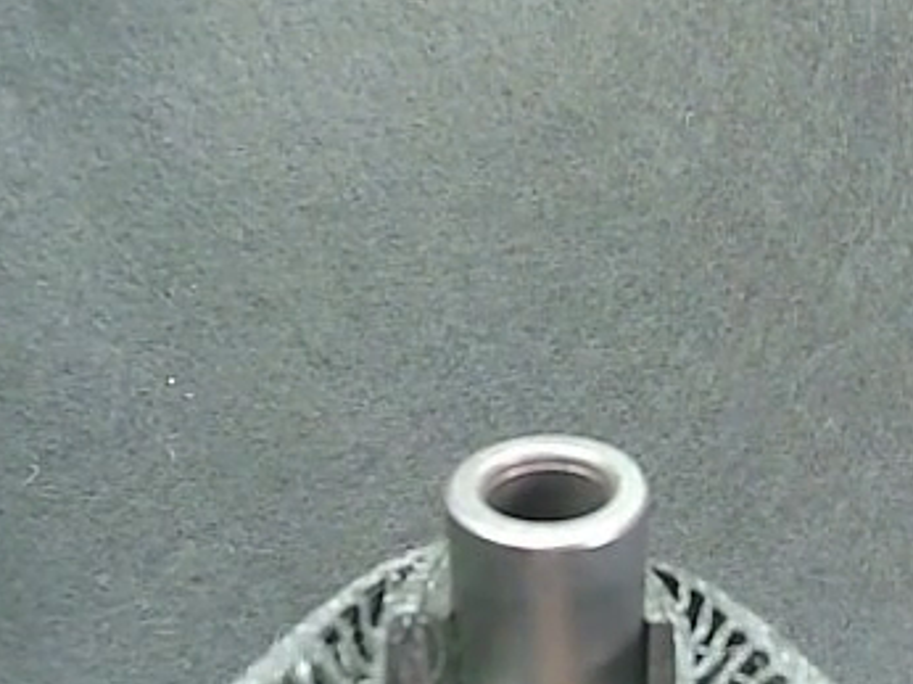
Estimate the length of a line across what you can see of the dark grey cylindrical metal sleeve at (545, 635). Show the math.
Physical size ≈ 1.9 cm
Edges: (455, 635), (642, 635)
Apparent size = 642 - 455 = 187 px
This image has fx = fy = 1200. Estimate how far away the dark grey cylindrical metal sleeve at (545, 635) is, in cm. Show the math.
Distance = focal length × physical size / apparent size = 1200 × 1.9 / 187 = 12.2 cm
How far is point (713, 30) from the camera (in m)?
0.306
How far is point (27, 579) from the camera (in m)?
0.210
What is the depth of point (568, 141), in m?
0.280
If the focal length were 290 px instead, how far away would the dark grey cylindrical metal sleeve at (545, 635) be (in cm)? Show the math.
Distance = focal length × physical size / apparent size = 290 × 1.9 / 187 = 2.9 cm
